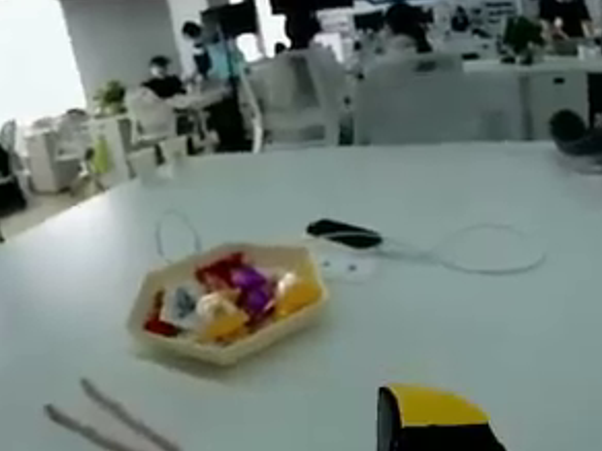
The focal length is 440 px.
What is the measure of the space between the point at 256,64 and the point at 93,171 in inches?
106.88

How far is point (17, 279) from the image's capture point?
585 mm

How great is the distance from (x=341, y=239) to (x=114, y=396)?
0.337 metres

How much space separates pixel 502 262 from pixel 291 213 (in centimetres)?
36.2

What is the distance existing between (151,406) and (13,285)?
405 mm

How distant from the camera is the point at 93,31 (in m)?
5.144

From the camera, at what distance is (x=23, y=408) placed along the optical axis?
12.48 inches

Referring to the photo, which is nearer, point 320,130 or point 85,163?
point 320,130

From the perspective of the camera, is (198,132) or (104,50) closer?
(198,132)

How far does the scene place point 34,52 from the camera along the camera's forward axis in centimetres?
446.2

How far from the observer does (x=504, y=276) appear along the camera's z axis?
445mm

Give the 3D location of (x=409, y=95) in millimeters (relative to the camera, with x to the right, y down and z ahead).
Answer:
(288, -319, 1061)

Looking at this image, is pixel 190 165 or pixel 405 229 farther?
pixel 190 165

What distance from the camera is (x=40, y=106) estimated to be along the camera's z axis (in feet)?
15.081

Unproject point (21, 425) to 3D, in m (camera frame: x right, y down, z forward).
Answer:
(-0.230, 0.185, 0.297)

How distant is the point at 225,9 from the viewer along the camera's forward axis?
12.059 feet

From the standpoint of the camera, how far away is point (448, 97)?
102.8 cm

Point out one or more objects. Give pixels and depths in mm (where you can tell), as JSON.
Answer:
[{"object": "black phone", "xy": [347, 233], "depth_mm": 567}, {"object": "pale hexagonal tray", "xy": [227, 305], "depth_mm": 418}, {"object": "thin white cable", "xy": [487, 250]}]
